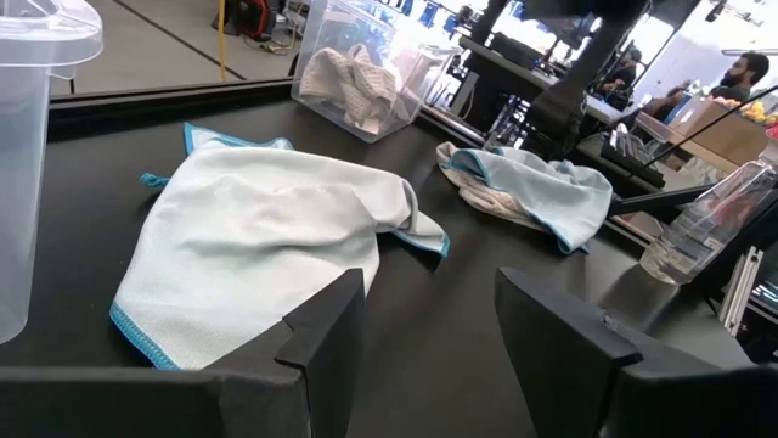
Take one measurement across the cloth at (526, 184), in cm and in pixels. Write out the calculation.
True span ≈ 27.0 cm
Edge pixels: (445, 143), (602, 223)
Span in the image = √((602 - 445)² + (223 - 143)²) = 176 px
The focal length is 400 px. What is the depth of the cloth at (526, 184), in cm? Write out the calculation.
Depth = focal length · true span / span in the image = 400 · 27.0 / 176 = 61.4 cm
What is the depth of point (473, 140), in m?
0.752
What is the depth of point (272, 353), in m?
0.062
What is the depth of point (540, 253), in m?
0.494
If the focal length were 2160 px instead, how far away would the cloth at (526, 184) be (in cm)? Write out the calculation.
Depth = focal length · true span / span in the image = 2160 · 27.0 / 176 = 331.4 cm
